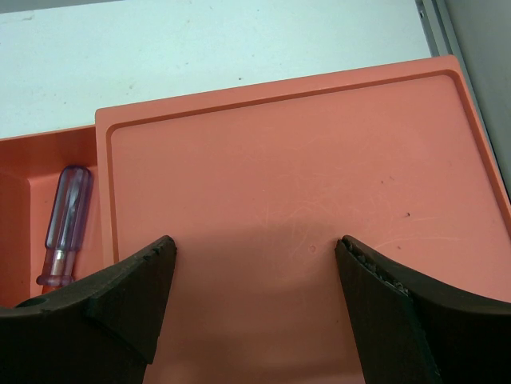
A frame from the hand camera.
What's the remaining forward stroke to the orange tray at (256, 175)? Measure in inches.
I'd say 1 in.

